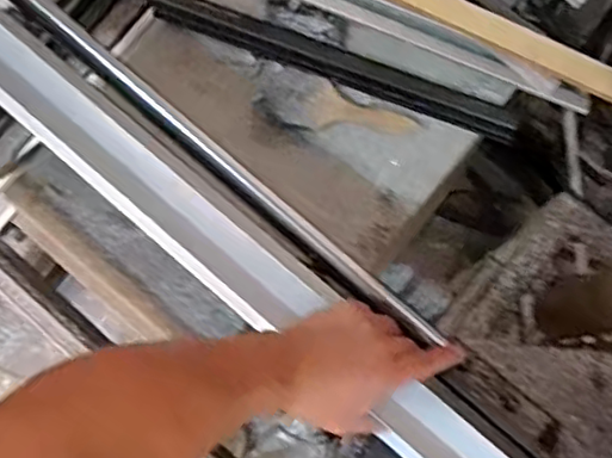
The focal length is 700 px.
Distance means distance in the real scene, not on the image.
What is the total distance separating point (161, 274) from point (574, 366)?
0.46 meters

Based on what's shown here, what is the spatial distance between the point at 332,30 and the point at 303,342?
1.408 feet

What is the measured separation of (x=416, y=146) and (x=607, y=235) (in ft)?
0.83

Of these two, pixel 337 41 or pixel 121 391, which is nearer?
pixel 121 391

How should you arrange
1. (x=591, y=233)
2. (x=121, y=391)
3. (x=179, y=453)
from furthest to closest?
(x=591, y=233), (x=179, y=453), (x=121, y=391)

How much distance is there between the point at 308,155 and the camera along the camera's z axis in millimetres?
834

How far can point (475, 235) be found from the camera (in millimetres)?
1416

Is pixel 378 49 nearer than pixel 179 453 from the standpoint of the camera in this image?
No

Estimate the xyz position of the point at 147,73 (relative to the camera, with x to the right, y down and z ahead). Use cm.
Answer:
(-19.2, -19.1, 86.6)

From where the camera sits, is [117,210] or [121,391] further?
[117,210]

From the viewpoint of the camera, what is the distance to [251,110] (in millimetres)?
847

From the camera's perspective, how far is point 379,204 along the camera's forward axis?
828 mm

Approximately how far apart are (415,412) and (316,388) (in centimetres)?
12.2

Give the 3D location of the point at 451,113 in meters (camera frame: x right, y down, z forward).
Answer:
(0.176, -0.139, 0.829)

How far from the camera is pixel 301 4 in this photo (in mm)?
852

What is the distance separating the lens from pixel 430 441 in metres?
0.67

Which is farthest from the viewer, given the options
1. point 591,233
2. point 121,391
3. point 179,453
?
point 591,233

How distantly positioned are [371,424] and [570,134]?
1.708 feet

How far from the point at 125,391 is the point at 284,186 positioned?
45.8cm

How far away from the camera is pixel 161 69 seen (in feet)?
2.84

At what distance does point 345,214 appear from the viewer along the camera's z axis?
2.695ft

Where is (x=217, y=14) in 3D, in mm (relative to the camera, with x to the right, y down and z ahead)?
(-108, -265, 861)

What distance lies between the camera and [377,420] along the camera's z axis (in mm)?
677
